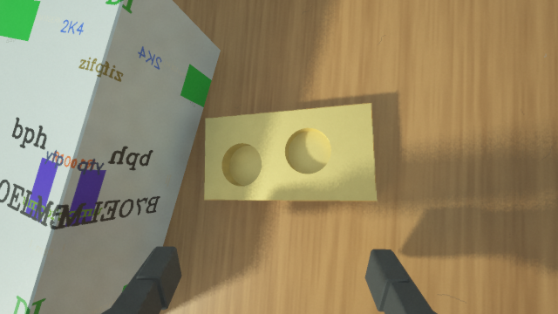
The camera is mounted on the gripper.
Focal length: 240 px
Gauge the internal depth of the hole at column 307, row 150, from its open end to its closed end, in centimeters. 1
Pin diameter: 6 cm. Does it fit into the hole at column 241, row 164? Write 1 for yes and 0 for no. 0
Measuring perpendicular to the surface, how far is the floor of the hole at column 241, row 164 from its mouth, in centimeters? 1
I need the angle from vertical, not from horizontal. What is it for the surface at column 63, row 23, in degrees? 90
